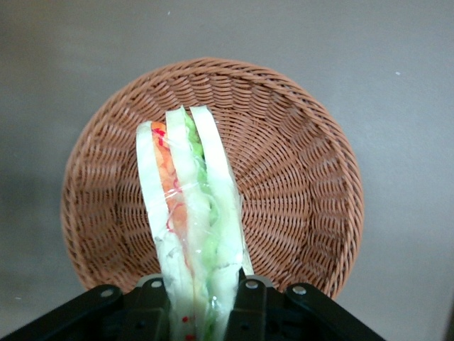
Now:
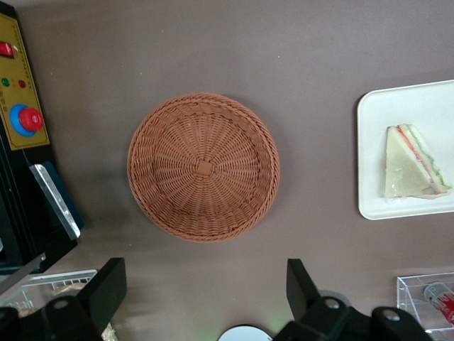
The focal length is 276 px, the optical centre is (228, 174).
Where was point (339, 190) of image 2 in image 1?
[421, 324]
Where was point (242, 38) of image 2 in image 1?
[351, 25]
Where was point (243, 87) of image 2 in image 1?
[325, 98]
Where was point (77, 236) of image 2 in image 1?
out of view
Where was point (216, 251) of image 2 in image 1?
out of view
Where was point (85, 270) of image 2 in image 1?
out of view
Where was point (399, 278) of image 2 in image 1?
out of view
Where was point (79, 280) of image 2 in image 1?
out of view
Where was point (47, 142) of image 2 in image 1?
out of view
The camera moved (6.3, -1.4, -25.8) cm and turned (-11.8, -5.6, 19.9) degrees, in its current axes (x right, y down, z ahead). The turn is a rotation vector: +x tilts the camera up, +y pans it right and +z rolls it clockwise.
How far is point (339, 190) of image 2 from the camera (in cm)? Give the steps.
In image 1: (421, 324)
Lens distortion: small
Without the rotation = (421, 324) rotated by (11.8, 5.6, -19.9) degrees = (482, 189)
Shift in x = 482 - 339 = 143 px
Pixels from centre = 482 - 228 = 254 px
Depth = (focal length * move right - pixels from centre * move ahead) / shift = (276 * 6.3 - 254 * (-25.8)) / 143 = (1738.8 - (-6553.2)) / 143 = 8292 / 143 = 58.0 cm
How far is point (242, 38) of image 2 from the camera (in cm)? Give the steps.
In image 1: (351, 25)
Lens distortion: small
Without the rotation = (351, 25) rotated by (11.8, 5.6, -19.9) degrees = (326, -116)
Shift in y = -116 - 38 = -154 px
Pixels from centre = -116 - 174 = -290 px
Depth = (focal length * move down - pixels from centre * move ahead) / shift = (276 * (-1.4) - (-290) * (-25.8)) / (-154) = (-386.4 - 7482) / (-154) = -7868.4 / (-154) = 51.1 cm
